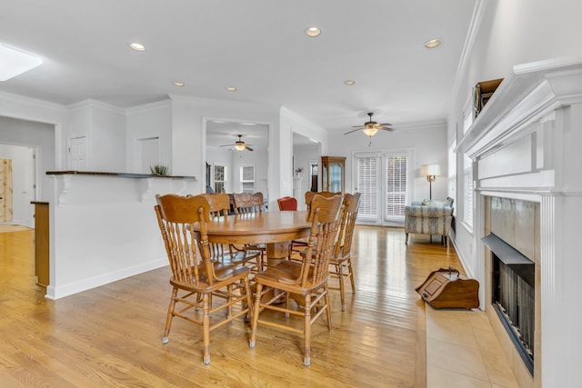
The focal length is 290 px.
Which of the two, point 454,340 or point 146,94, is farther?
point 146,94

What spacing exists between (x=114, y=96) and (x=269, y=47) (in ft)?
10.0

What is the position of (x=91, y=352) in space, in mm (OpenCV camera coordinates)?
(-1312, 1040, 1884)

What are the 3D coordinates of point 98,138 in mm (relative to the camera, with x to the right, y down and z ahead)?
(-3381, -975, 5039)

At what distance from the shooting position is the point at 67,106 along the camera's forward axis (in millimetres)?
5203

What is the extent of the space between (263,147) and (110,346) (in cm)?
871

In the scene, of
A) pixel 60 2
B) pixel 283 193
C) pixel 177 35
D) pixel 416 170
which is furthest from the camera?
pixel 416 170

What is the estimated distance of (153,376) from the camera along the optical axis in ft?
5.34

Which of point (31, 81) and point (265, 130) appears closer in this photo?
point (31, 81)

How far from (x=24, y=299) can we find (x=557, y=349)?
3.96m

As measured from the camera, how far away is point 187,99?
4707 millimetres

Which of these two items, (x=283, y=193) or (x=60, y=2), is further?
(x=283, y=193)

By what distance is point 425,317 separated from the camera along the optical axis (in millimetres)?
2301

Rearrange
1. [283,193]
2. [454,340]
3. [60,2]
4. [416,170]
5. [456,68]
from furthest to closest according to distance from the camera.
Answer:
[416,170], [283,193], [456,68], [60,2], [454,340]

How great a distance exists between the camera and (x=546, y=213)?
1059mm

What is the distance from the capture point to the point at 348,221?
101 inches

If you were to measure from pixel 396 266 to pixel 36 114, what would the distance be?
6.34 meters

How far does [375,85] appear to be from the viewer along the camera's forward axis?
4.36 metres

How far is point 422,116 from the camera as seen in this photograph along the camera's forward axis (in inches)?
251

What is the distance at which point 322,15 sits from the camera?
255 centimetres

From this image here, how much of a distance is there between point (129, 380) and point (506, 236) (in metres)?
2.35

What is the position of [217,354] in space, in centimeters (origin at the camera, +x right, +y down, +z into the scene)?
(-47, 103, 183)

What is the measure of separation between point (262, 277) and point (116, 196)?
2.47m
